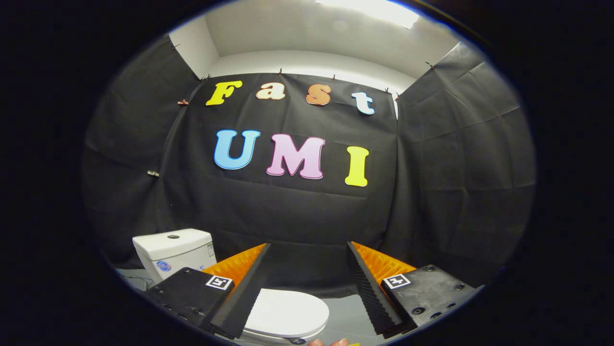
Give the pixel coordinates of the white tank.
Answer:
(173, 252)

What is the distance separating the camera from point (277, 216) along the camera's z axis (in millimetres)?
916

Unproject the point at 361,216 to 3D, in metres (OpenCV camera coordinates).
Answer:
(0.333, 0.279, 0.983)

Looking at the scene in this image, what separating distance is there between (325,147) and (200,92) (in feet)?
4.47

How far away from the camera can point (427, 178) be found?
0.78m

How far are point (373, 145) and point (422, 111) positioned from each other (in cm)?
53.1

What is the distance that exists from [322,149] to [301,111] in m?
0.38

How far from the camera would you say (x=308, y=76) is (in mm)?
1144

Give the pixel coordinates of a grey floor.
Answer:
[350, 312]

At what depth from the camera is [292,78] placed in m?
1.12

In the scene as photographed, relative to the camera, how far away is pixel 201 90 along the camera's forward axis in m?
0.99

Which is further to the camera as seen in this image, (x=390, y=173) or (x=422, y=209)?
(x=390, y=173)

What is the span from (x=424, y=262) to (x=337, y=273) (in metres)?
0.60

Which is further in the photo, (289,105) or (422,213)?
(289,105)

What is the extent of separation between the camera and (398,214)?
94.3 centimetres

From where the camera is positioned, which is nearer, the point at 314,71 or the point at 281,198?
the point at 281,198

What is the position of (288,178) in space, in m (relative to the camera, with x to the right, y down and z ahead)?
(-0.142, -0.009, 0.970)

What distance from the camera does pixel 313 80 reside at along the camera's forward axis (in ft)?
3.74

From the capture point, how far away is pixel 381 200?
1020 millimetres
